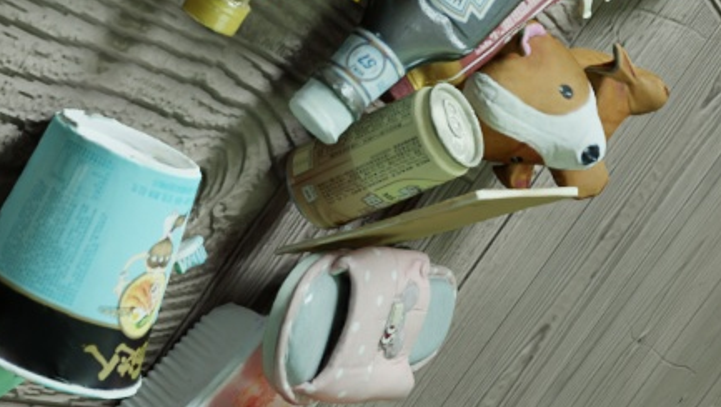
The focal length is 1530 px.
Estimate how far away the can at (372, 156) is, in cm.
94.7
